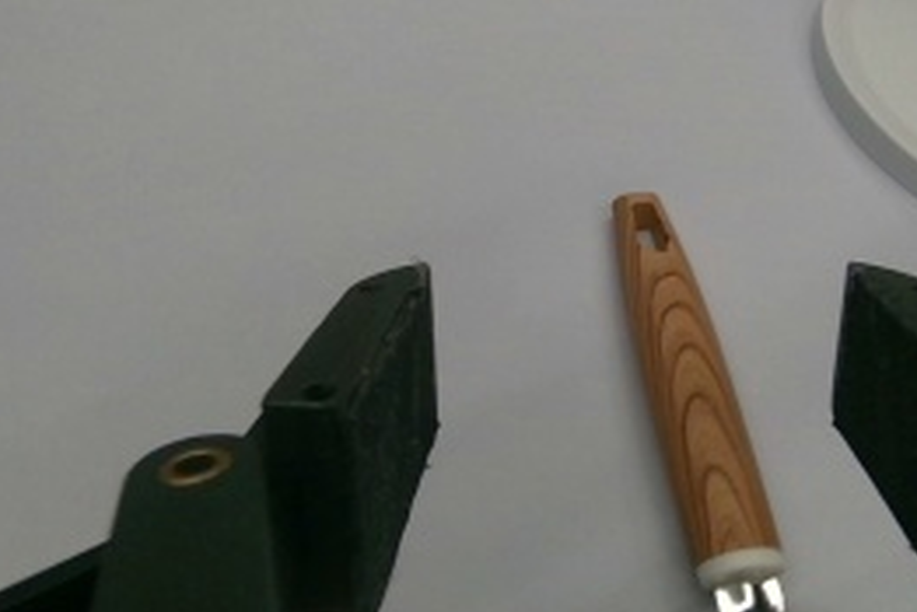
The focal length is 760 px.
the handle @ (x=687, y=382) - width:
0.021 m
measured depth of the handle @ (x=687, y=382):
0.194 m
